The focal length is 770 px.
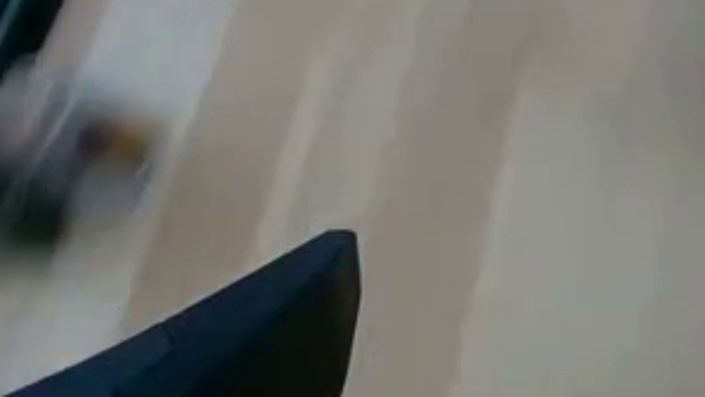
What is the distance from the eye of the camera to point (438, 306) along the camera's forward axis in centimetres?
28.0

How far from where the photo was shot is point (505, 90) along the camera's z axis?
0.966 ft

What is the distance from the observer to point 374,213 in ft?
0.99

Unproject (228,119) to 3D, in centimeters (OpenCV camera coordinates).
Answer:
(-5.1, -3.5, 34.4)

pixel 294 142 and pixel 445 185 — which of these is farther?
pixel 294 142

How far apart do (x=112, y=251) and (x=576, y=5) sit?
0.22 meters

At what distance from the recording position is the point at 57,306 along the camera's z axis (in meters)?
0.35

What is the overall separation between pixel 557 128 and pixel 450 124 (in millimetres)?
43

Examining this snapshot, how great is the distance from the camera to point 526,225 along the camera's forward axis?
27.5 cm

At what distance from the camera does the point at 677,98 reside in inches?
10.42

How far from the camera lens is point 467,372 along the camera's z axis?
269mm

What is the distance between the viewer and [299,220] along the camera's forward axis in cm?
31.4

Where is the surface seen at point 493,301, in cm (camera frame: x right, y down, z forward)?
(5.0, 3.7, 27.2)

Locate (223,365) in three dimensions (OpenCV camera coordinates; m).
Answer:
(-0.011, 0.014, 0.072)

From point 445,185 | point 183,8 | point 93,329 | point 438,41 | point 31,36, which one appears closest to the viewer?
point 445,185

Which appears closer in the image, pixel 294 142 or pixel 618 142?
pixel 618 142

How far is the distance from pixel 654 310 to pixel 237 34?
0.22 meters

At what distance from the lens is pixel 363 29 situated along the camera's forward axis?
1.083ft

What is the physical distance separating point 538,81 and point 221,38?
0.15 meters

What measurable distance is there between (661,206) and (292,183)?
0.15 m

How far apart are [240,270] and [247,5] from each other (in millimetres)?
123

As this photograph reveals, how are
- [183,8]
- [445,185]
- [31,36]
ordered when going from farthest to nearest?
[31,36], [183,8], [445,185]

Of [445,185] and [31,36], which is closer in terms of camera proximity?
[445,185]
